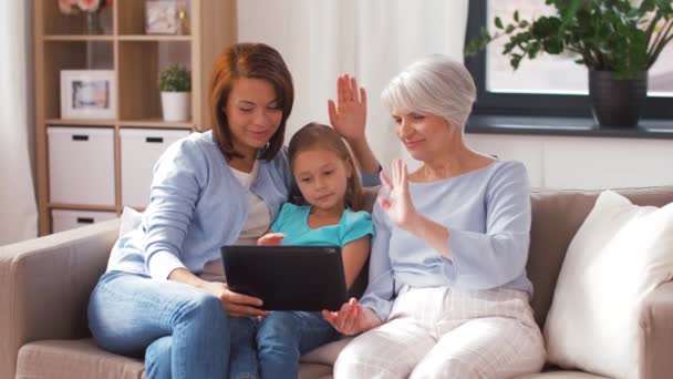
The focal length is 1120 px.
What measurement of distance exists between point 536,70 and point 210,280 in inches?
79.9

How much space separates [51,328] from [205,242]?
0.40 meters

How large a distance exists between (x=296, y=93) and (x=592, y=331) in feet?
6.78

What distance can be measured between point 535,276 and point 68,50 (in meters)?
2.54

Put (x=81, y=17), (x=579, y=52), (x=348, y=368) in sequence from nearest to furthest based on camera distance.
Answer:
(x=348, y=368) → (x=579, y=52) → (x=81, y=17)

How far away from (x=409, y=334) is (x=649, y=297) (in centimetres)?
52

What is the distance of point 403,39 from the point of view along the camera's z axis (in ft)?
12.9

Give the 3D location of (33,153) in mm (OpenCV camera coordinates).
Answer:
(-1199, -143, 4418)

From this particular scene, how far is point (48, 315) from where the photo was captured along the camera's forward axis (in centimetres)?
255

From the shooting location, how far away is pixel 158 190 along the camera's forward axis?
2572mm

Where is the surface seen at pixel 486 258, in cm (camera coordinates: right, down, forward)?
(31, 14, 228)

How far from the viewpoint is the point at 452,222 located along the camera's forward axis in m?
2.40

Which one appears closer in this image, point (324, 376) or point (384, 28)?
point (324, 376)

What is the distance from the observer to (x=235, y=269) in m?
2.30

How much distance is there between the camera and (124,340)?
2434 millimetres

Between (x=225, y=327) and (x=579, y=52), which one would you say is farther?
(x=579, y=52)

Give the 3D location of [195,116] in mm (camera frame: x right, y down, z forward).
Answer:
(-513, -263, 4051)

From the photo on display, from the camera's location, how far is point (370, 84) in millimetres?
3992

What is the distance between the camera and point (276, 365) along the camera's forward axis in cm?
226

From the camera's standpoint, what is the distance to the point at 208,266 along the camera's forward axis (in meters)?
2.57

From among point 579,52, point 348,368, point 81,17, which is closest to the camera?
point 348,368

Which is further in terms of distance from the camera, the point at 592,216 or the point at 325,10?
the point at 325,10

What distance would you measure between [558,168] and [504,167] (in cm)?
143
